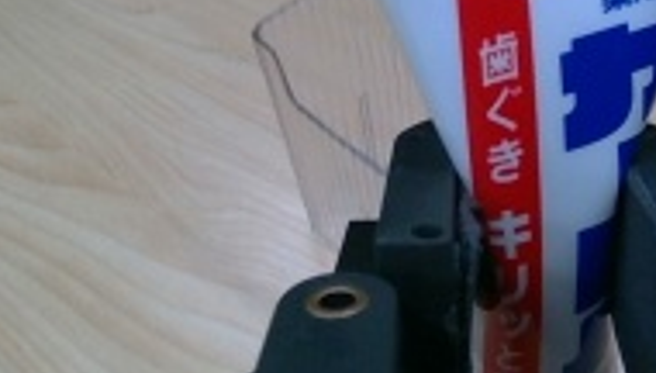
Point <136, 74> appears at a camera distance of 434 millimeters.
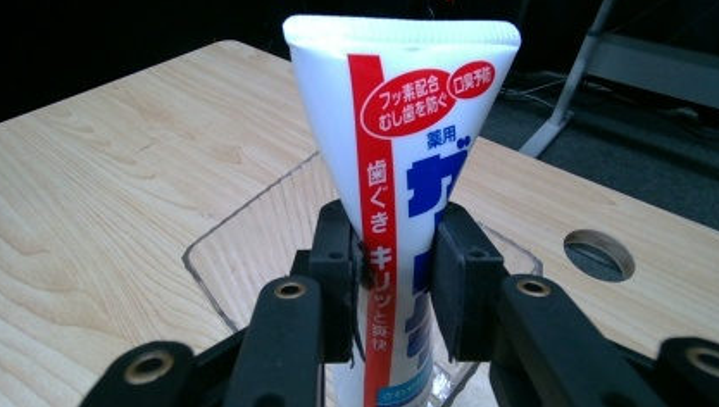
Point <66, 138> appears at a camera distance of 376 millimeters.
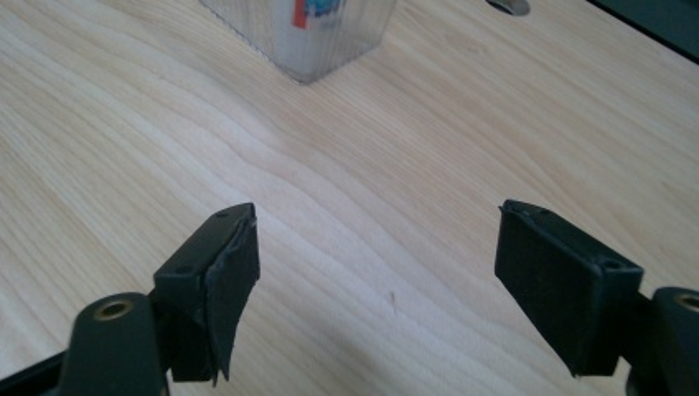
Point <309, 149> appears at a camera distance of 191 millimeters.
